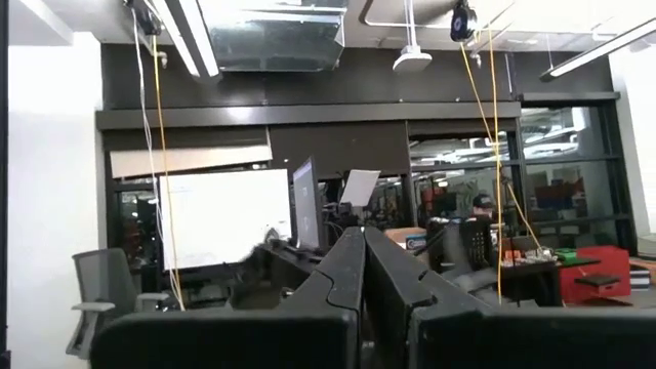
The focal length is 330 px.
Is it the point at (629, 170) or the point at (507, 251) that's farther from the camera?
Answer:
The point at (629, 170)
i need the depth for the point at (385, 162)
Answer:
365 cm
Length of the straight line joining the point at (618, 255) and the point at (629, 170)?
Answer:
142 cm
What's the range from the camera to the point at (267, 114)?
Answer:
349 cm
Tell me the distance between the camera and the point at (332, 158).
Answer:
358 cm
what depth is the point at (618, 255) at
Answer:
345 cm
